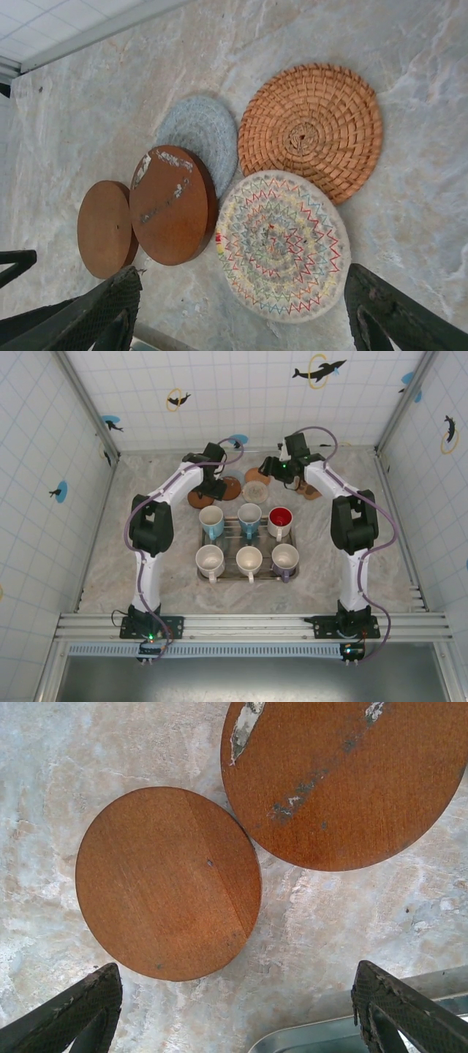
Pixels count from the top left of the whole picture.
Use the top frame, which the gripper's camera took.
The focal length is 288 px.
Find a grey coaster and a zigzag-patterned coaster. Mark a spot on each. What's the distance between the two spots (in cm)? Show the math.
Grey coaster: at (201, 131), depth ≈ 25.7 cm
Zigzag-patterned coaster: at (282, 245), depth ≈ 20.1 cm
Difference across the image ≈ 10.9 cm
Depth difference = 25.7 - 20.1 = 5.6 cm
Straight-line distance = √(difference across the image² + depth difference²) = √(10.9² + 5.6²) = 12.3 cm
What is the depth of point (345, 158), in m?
0.185
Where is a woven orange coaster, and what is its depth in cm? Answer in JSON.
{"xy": [311, 128], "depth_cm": 20.1}
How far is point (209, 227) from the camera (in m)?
0.235
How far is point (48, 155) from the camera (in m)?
0.444
